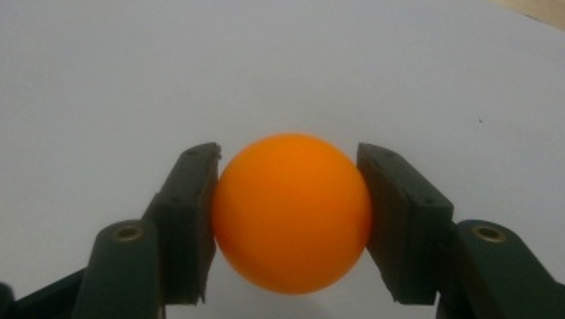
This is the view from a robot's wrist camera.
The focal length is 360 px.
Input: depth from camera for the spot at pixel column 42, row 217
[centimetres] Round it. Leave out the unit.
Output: 16
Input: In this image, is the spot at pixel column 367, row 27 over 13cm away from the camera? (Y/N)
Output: Y
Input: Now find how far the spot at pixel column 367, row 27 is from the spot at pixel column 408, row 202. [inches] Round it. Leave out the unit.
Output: 8
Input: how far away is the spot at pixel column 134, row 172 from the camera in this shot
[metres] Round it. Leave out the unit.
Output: 0.18
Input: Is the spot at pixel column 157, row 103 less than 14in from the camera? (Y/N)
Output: Y
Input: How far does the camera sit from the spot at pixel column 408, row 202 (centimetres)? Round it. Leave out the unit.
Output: 7
